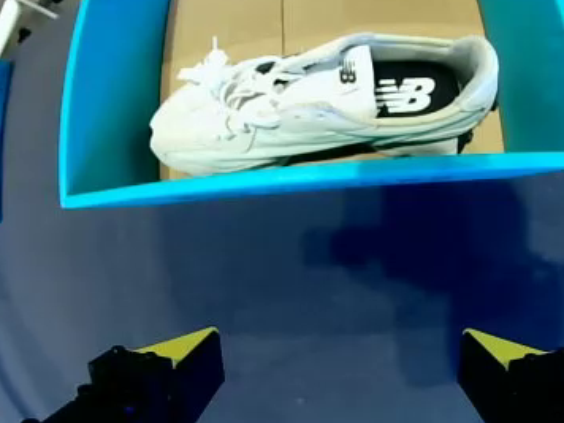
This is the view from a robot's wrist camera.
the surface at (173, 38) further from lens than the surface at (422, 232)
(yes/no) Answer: Yes.
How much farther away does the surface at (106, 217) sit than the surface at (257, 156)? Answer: 5.3 in.
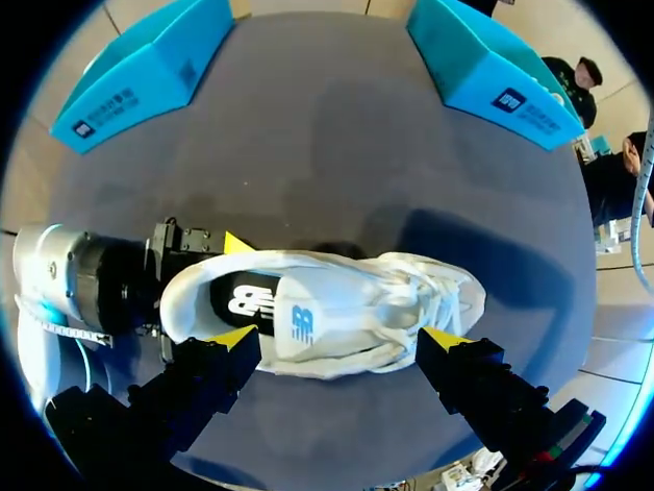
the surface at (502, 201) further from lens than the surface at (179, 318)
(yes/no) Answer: Yes.
